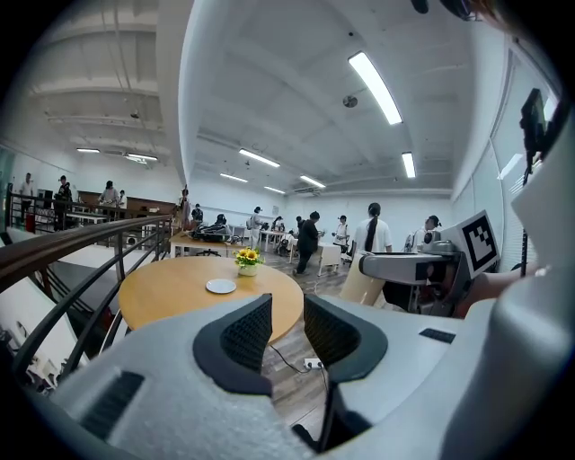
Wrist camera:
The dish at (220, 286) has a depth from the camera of 2.1 ft.
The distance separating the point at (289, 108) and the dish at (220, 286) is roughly 11.6 ft.
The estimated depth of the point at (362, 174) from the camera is 15.4 ft.
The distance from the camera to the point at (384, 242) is 5.5 ft.
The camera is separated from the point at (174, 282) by 1.8 ft.
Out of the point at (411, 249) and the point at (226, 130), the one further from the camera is the point at (226, 130).
